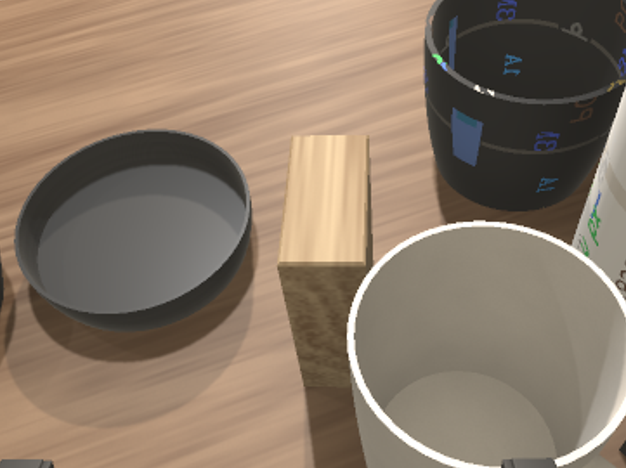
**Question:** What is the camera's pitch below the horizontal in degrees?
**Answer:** 52°

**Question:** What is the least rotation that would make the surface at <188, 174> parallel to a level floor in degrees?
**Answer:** 0°

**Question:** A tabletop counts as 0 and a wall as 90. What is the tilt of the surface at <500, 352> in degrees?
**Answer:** 87°

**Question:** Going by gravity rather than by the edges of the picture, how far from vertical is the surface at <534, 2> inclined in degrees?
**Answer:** 2°

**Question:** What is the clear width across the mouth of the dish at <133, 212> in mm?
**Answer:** 94mm

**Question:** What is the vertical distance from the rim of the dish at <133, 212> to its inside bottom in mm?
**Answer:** 15mm

